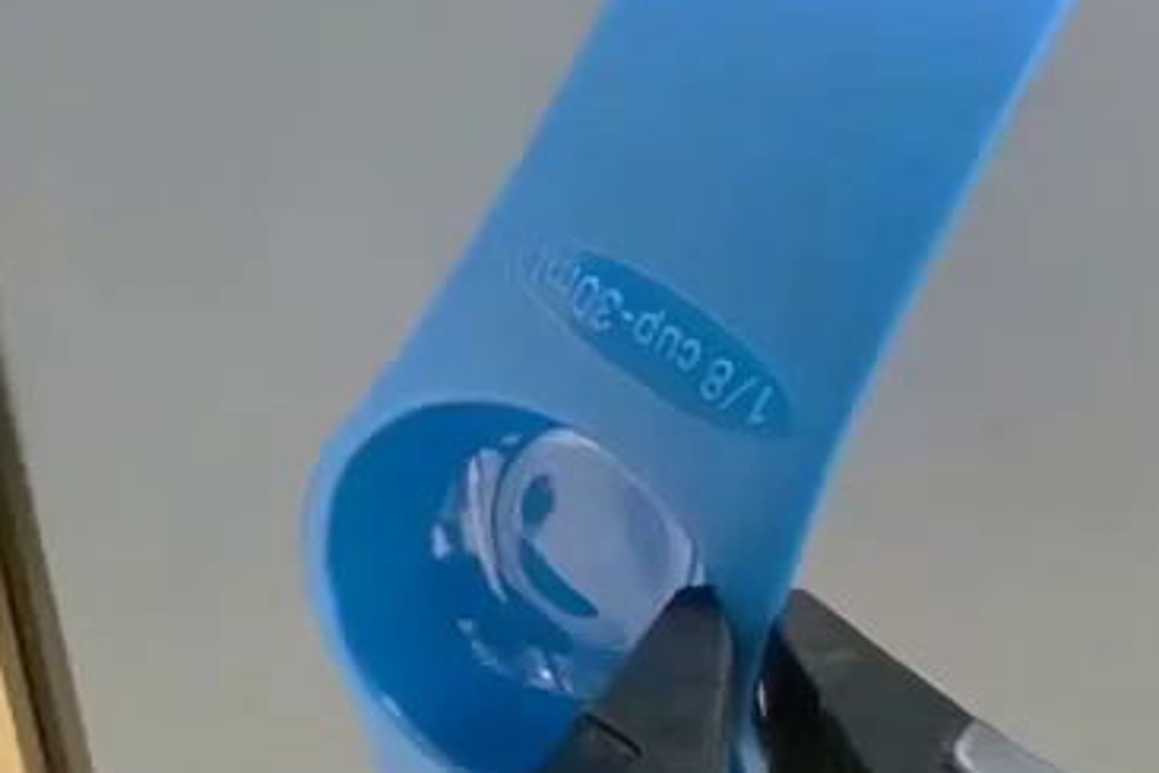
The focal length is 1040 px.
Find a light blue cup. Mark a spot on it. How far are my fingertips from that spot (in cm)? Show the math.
Where the fingertips would meet: at (763, 653), depth ≈ 10.9 cm
Light blue cup: at (805, 90), depth ≈ 8.2 cm
Ahead = object depth - fingertip depth = 8.2 - 10.9 = -2.7 cm
Right of the fingertips ≈ 0.1 cm
Down from the fingertips ≈ -4.9 cm
Straight-line distance = √(ahead² + right² + down²) = √((-2.7)² + 0.1² + (-4.9)²) = 5.6 cm
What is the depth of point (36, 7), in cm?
20.8
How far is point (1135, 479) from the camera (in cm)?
17.7
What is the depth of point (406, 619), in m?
0.113
